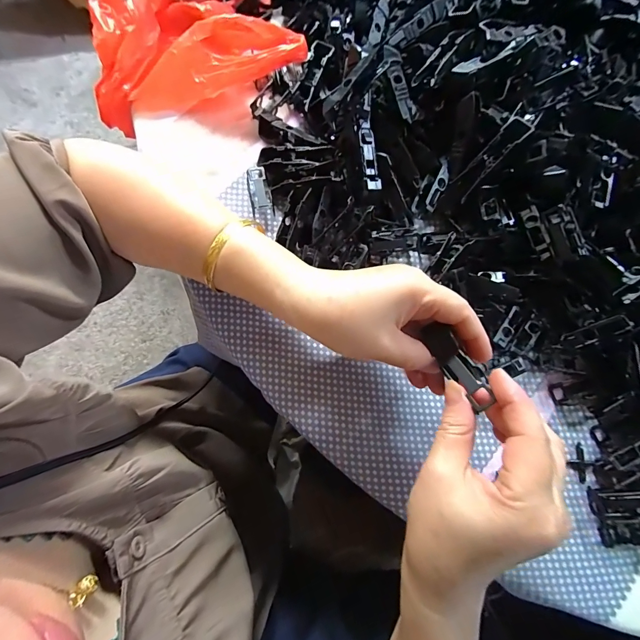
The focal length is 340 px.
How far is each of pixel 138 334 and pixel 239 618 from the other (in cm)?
98.7

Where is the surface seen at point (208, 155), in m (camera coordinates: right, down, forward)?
(-0.100, -0.148, 0.309)

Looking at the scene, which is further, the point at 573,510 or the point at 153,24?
the point at 153,24

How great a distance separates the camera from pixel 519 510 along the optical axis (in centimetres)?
15.4

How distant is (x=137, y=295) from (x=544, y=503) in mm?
1187

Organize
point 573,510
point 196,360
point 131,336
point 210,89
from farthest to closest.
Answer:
point 131,336, point 196,360, point 210,89, point 573,510

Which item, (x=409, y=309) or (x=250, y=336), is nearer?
(x=409, y=309)

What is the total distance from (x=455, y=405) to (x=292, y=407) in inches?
4.64

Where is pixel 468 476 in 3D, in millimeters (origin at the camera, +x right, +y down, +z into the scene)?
(79, 83, 181)

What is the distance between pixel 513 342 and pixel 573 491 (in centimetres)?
11.8

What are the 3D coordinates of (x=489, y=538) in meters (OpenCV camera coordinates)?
(0.079, 0.101, 0.158)

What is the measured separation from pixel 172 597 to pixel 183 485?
0.069 metres

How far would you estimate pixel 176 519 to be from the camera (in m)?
0.259

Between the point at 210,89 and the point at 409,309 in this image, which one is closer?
the point at 409,309

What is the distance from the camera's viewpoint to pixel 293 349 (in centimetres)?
27.0

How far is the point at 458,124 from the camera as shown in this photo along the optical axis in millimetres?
276

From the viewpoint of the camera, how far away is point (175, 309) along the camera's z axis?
1.101m

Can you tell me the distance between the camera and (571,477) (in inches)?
10.16

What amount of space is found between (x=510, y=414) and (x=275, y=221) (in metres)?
0.224

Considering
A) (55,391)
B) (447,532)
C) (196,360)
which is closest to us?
(447,532)

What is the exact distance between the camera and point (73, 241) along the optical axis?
22.4cm

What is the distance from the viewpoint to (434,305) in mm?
202

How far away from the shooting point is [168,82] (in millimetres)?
307
